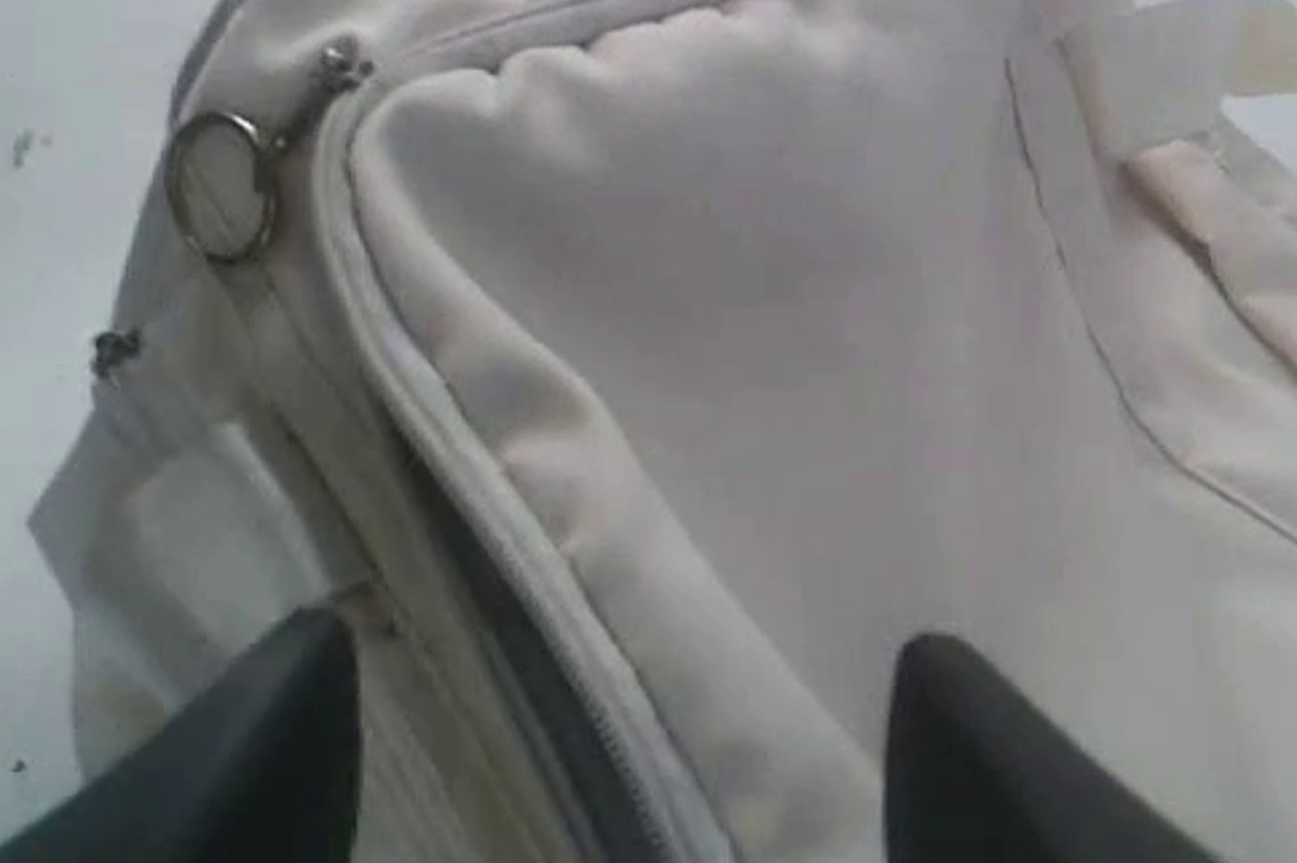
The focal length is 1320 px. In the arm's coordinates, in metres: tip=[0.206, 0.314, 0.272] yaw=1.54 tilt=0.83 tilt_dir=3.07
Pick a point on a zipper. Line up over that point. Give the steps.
Zipper: pixel (580, 778)
Going straight down, the gripper lands at: (590, 842)
Gap right in the picture: about -0.002 m
Gap up in the picture: about 0.008 m
Picture right, in the arm's axes = (cos(yaw), sin(yaw)) = (cos(1.54), sin(1.54)) = (0.031, 1.000)
Picture up, in the arm's axes = (-sin(yaw), cos(yaw)) = (-1.000, 0.031)
Move = gap right * picture right + gap up * picture up = -0.002 * (0.031, 1.000) + 0.008 * (-1.000, 0.031) = (-0.008, -0.002) m
Goal = tip + move = (0.206, 0.314) + (-0.008, -0.002) = (0.198, 0.312) m
Distance to move = sqrt((-0.008)^2 + (-0.002)^2) = 0.008 m
Already lined up (within 0.02 m)? 0.008 < 0.02, so yes
